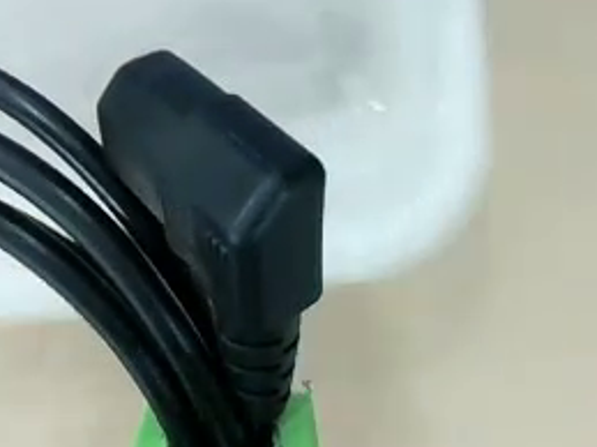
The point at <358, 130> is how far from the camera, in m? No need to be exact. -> 0.32 meters
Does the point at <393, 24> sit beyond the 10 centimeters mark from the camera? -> Yes
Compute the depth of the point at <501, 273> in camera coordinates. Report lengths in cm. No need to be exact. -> 34 centimeters
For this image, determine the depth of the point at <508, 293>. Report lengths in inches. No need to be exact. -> 14 inches
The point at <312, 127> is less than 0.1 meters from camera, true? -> No
